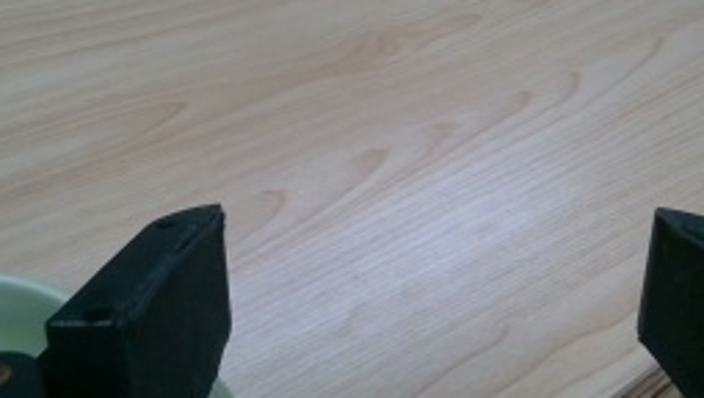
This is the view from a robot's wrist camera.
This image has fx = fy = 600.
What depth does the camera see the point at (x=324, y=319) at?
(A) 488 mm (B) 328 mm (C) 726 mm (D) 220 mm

D

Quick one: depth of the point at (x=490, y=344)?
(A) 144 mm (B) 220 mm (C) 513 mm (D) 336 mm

B

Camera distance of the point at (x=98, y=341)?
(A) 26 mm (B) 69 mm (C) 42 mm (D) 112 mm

B

